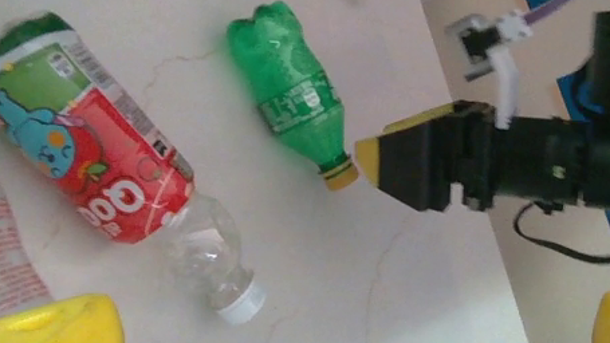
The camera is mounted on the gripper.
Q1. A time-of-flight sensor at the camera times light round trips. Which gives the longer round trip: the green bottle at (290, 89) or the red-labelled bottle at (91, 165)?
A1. the green bottle

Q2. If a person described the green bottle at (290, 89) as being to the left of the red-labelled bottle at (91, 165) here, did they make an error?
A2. yes

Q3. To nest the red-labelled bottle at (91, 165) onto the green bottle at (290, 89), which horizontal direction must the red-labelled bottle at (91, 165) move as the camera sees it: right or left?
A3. right

